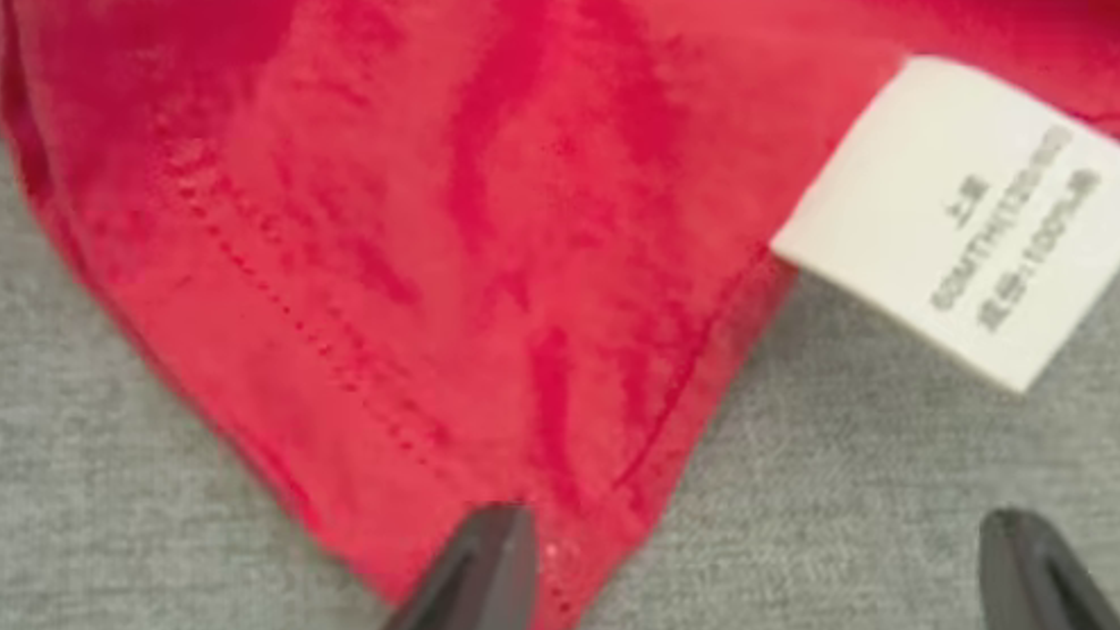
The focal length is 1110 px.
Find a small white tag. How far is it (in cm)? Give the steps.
Position in the image: (973, 223)
Edges: (848, 136), (1105, 293)
Size in pixels = sqrt((1105 - 848)**2 + (293 - 136)**2) = 301 px
Actual size ~ 3.0 cm
Distance from the camera = focal length * actual size / size in pixels = 1110 * 3.0 / 301 = 11.1 cm
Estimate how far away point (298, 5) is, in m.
0.125
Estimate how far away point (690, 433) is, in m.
0.120
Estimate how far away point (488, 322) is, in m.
0.121
